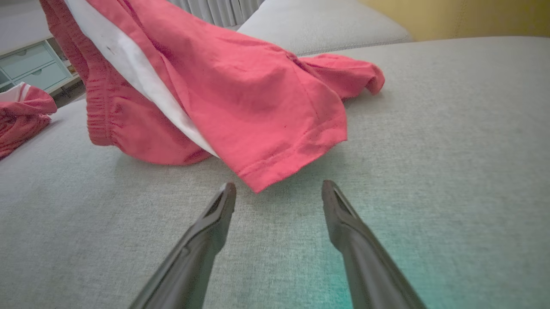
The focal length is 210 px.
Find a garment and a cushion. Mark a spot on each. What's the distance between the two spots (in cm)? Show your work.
Garment: at (258, 97), depth ≈ 16.2 cm
Cushion: at (438, 168), depth ≈ 14.7 cm
Difference across the image ≈ 13.8 cm
Depth difference = 16.2 - 14.7 = 1.5 cm
Total distance = √(difference across the image² + depth difference²) = √(13.8² + 1.5²) = 13.9 cm
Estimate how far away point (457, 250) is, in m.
0.112
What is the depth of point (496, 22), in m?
0.398
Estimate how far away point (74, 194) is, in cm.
19.2
